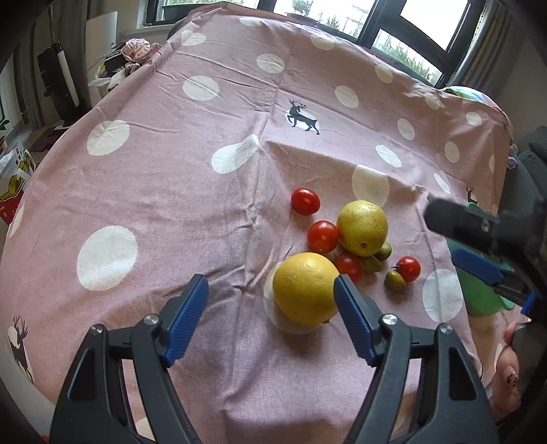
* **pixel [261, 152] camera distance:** 226 mm
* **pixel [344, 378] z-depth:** 124 mm
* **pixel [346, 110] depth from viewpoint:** 416 mm
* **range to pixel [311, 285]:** 132 mm
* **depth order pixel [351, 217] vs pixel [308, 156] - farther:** Pixel [308, 156]
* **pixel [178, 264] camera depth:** 150 mm
